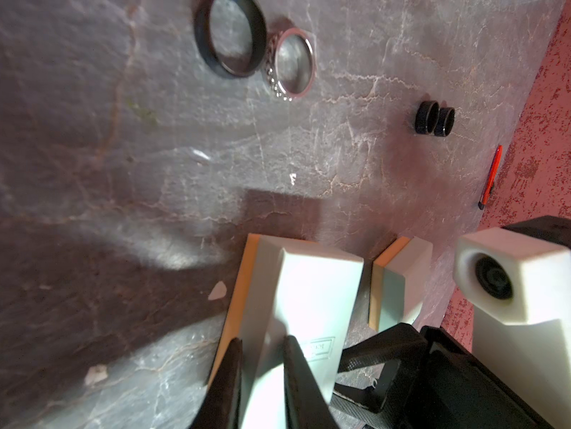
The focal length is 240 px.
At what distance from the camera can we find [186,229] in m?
0.09

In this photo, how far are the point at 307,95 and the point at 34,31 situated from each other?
90 mm

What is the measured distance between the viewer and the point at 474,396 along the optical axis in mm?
128

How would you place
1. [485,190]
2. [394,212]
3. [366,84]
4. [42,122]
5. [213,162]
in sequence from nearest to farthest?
[42,122], [213,162], [366,84], [394,212], [485,190]

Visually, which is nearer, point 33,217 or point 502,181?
point 33,217

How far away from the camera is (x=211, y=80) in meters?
0.08

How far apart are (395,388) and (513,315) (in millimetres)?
84

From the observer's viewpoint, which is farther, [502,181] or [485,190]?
[502,181]

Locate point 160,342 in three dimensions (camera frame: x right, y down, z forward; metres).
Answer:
(-0.049, 0.047, 0.090)

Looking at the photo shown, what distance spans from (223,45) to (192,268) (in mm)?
75

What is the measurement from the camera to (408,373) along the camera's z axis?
0.16 m

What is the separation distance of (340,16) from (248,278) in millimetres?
116

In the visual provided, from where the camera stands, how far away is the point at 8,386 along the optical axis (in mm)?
60

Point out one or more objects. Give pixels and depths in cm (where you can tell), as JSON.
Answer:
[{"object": "silver ring", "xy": [292, 63]}, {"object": "black ring", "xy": [230, 37]}, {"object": "box", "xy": [301, 289], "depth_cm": 9.4}]

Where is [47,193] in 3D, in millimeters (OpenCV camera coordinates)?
(-61, -5, 56)

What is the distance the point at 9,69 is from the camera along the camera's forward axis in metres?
0.05

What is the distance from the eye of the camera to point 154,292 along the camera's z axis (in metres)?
0.08

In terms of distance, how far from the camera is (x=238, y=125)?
0.09 meters
